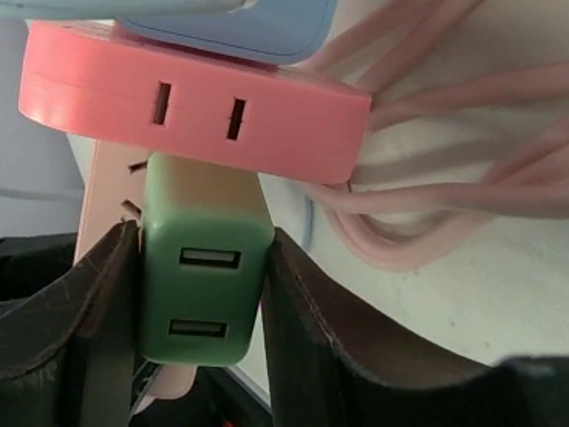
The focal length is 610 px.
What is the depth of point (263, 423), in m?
0.414
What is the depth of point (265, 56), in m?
0.108
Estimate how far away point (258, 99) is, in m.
0.102
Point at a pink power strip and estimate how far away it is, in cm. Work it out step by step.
Pixel: (95, 81)
Endpoints: (24, 64), (360, 140)
Size in the image = √((360 - 24)² + (140 - 64)²) = 344 px
Real size ≈ 5.9 cm
Distance from the camera = focal length × real size / size in the image = 610 × 5.9 / 344 = 10.5 cm
